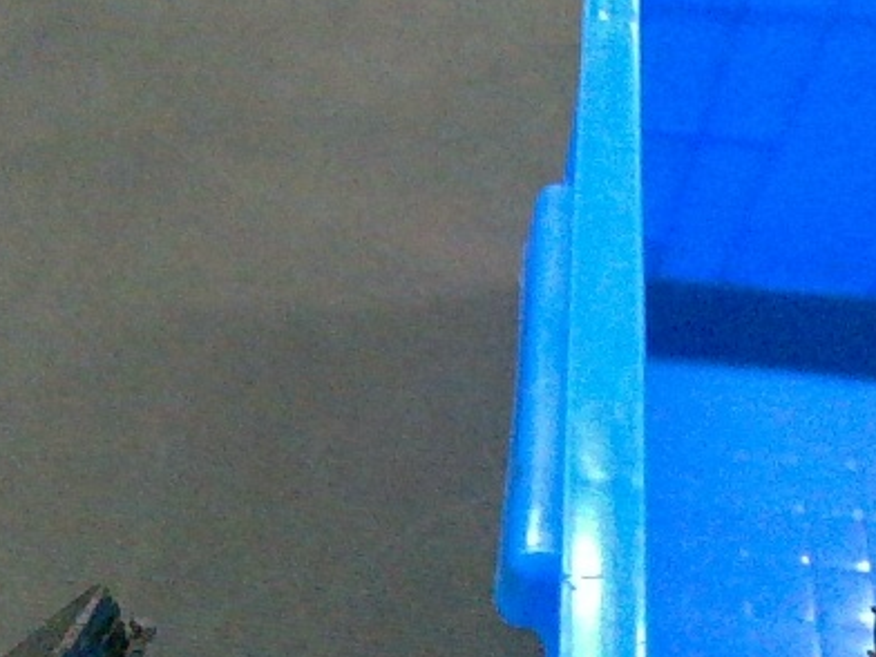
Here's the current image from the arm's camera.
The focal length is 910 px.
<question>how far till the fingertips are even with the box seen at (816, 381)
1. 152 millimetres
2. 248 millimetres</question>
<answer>2</answer>
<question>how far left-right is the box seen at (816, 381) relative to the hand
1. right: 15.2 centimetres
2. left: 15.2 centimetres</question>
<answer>1</answer>
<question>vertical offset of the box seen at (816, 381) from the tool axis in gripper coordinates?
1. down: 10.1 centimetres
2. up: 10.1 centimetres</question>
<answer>1</answer>
